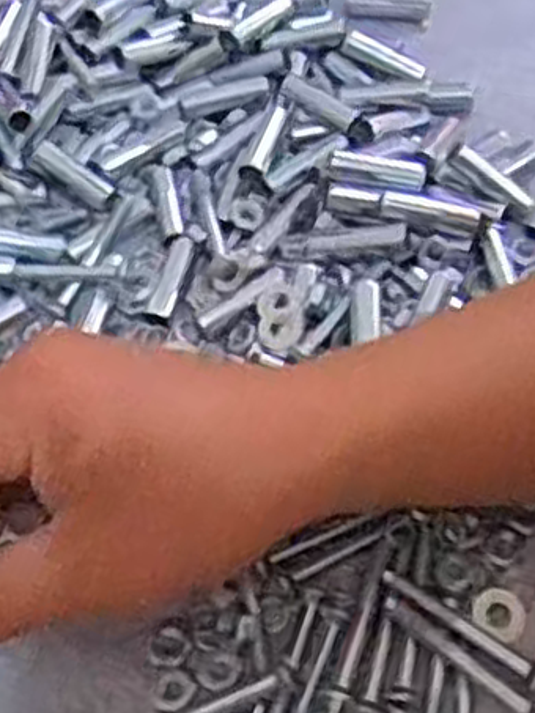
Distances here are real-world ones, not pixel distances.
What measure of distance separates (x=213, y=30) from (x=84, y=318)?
5.72 inches

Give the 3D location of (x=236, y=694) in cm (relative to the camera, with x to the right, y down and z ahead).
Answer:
(-0.9, 10.1, 34.5)

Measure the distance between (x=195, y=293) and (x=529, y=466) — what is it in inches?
6.05

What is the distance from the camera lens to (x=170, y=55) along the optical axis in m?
0.47

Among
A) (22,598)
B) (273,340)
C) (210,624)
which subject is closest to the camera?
(22,598)

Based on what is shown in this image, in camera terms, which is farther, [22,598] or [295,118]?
[295,118]

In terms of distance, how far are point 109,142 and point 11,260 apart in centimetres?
7.0

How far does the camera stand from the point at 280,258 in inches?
17.04

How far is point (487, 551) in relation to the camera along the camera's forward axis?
0.37 meters

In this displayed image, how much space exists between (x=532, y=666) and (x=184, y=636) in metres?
0.11

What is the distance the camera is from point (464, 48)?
483mm

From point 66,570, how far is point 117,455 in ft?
0.11

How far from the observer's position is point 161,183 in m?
0.46

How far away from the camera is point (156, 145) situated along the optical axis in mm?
464

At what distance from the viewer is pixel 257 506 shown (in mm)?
308

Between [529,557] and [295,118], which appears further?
[295,118]

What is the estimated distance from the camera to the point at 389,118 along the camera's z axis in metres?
0.45

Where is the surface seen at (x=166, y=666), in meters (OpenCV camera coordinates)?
(-0.032, 0.097, 0.362)

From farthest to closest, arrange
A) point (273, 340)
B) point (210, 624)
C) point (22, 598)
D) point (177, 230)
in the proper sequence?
point (177, 230), point (273, 340), point (210, 624), point (22, 598)

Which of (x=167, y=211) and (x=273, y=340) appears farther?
(x=167, y=211)

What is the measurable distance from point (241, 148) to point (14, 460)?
20.7 cm

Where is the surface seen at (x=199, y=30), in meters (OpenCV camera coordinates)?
(-0.031, -0.146, 0.476)

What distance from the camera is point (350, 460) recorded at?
1.033ft
